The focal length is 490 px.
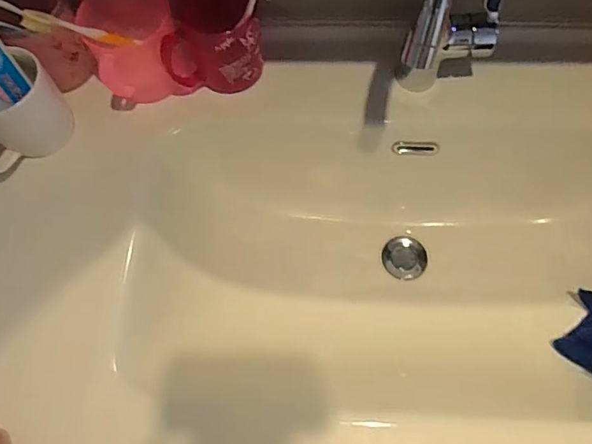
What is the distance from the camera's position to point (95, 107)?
576 mm

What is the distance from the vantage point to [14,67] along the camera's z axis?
1.656 ft

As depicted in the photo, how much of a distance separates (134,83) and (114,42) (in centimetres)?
5.0

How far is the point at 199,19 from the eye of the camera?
509 mm

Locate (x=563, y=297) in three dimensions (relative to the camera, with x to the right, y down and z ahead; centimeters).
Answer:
(32.5, 9.2, 60.5)

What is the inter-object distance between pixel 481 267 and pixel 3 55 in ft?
1.986

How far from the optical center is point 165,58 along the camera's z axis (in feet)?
1.682

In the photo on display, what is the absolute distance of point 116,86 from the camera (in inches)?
20.62

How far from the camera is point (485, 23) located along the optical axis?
49.1cm

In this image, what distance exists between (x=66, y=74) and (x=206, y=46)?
194 mm

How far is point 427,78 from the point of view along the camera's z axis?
0.567 m

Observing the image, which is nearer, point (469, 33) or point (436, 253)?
point (469, 33)

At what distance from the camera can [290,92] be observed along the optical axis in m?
0.590

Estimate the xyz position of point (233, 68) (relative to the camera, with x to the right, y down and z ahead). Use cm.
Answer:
(-6.8, -16.9, 53.3)

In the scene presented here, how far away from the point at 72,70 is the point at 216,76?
0.602 feet

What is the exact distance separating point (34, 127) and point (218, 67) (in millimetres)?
201

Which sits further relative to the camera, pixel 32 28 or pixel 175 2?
pixel 175 2

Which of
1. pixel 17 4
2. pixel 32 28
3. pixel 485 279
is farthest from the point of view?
pixel 485 279

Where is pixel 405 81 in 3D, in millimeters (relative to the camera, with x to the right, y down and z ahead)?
(128, -164, 567)

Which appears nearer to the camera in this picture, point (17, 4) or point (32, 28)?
point (32, 28)

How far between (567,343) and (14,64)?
665 mm

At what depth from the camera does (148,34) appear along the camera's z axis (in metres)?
0.526

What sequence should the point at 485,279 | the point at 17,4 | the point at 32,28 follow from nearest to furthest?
1. the point at 32,28
2. the point at 17,4
3. the point at 485,279
